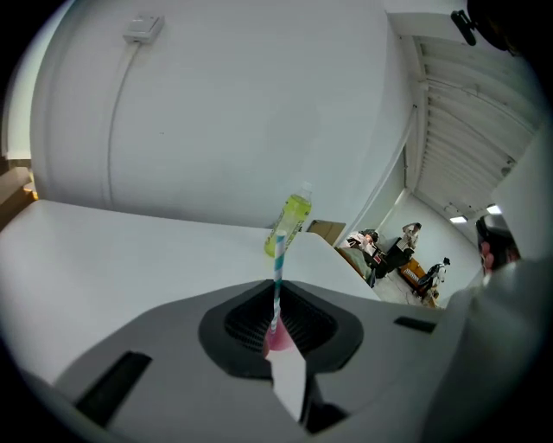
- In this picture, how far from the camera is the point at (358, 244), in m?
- approximately 2.034 m
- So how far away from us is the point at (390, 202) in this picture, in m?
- approximately 2.941 m
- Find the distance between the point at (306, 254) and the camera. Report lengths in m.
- approximately 0.434 m
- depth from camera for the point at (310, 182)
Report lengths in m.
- approximately 0.656 m
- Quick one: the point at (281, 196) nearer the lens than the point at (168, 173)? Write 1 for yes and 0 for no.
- 0
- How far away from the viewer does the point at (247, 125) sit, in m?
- approximately 0.355 m
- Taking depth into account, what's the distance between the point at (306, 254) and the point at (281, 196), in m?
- approximately 0.306 m
